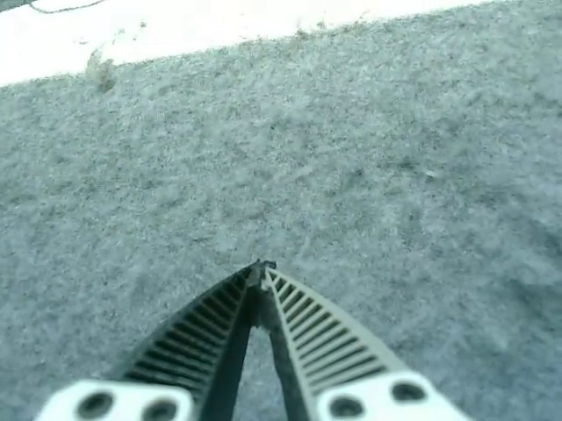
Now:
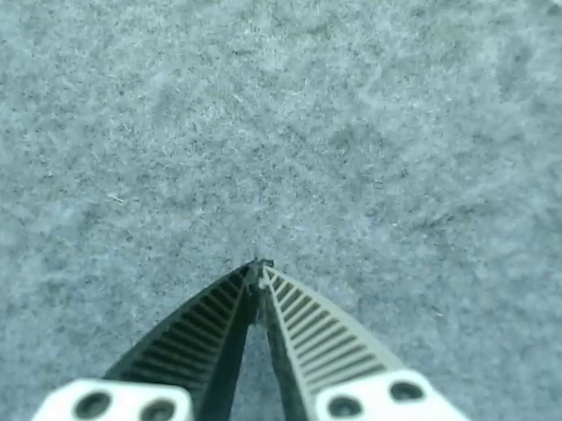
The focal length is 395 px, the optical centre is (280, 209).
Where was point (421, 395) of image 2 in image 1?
on the gripper
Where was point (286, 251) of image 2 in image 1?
[249, 407]
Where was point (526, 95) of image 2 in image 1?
[423, 244]
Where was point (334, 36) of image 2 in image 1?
[269, 219]
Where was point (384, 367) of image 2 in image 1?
on the gripper
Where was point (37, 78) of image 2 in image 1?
[35, 281]
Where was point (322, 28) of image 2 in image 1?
[260, 214]
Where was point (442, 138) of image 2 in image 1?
[365, 287]
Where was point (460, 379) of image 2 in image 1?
out of view
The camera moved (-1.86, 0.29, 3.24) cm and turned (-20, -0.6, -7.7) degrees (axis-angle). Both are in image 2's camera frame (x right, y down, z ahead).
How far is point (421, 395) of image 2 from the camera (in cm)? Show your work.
Match in image 1: it moves with the camera, so can't triangulate
Depth ≈ 7.1 cm
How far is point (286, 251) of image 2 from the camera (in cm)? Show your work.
Match in image 1: (249, 407)
Lens distortion: small
Without the rotation = (249, 407) rotated by (20, 0.6, 7.7) degrees = (241, 250)
Parallax in x = 241 - 286 = -45 px
Pixels from centre = 241 - 280 = -39 px
Depth = (focal length × move right - pixels from centre × move ahead) / parallax = (395 × (-1.86) - (-39) × 3.24) / (-45) = (-734.7 - (-126.36)) / (-45) = -608.34 / (-45) = 13.5 cm
